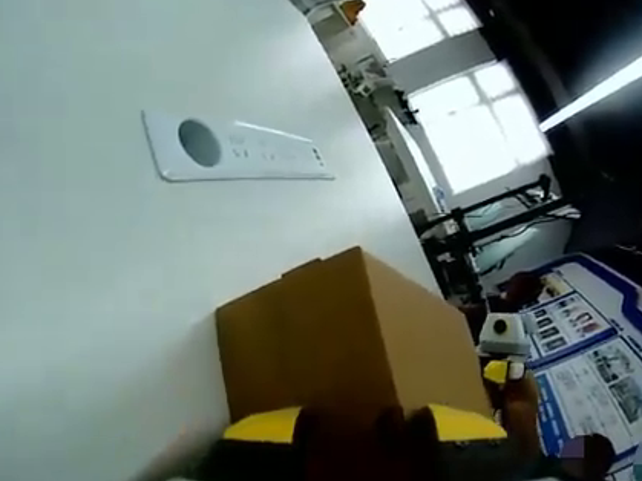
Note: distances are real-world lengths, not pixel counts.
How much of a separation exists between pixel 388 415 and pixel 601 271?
14.387ft

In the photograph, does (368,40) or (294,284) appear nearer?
(294,284)

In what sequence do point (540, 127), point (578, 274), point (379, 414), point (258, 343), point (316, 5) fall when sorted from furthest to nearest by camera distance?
point (540, 127) → point (578, 274) → point (316, 5) → point (258, 343) → point (379, 414)

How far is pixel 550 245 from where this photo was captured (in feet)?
13.153

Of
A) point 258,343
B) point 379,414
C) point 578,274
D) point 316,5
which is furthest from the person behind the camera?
point 578,274

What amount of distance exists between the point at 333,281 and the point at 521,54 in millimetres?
5110

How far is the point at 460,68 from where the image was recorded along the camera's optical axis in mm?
4131

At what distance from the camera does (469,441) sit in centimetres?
7.6

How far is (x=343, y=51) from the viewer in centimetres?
434.7

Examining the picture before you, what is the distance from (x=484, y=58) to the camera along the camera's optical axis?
397.6 cm

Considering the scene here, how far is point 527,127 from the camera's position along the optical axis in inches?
156.17

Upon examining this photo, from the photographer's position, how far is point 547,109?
346.4 centimetres

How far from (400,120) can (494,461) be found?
4.872 metres

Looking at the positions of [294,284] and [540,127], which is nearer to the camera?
[294,284]

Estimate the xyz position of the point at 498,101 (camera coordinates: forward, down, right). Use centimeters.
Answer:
(405.5, -221.7, 264.6)

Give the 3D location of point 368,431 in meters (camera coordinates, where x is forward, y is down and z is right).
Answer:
(0.097, 0.067, 0.015)

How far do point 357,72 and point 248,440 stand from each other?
4766mm

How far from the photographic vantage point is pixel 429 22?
4095mm

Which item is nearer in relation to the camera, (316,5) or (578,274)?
(316,5)

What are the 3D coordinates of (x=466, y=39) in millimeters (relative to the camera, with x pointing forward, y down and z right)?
(3992, -3297, 2180)

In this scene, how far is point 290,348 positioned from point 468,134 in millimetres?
5008

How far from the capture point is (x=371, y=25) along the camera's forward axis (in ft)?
14.266

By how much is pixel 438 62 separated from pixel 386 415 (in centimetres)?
531.9
